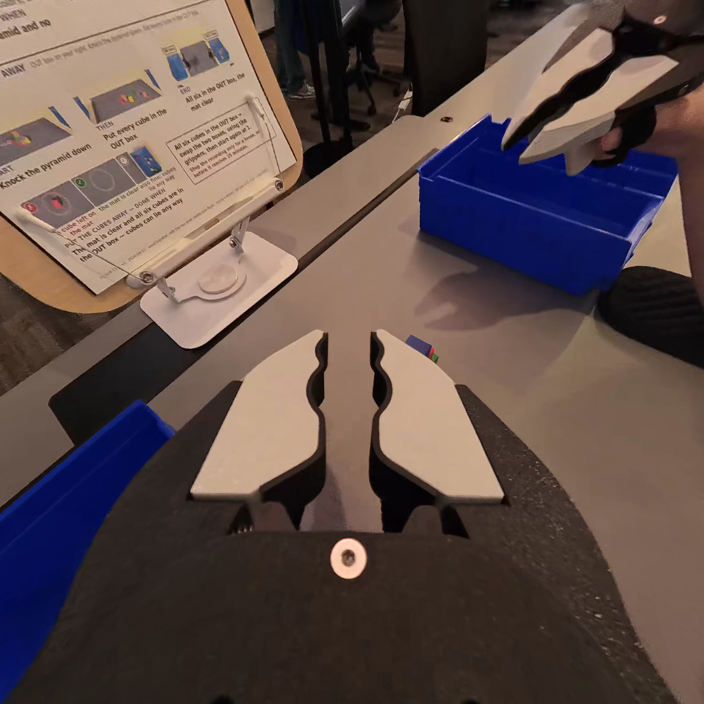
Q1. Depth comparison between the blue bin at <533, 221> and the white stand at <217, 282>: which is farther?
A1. white stand

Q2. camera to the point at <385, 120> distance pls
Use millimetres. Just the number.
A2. 2317

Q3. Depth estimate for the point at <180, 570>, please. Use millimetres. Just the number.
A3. 47

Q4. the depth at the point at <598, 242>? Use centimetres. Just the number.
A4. 33.8

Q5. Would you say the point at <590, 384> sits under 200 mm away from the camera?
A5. No

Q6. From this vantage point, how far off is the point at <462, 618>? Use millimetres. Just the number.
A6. 43

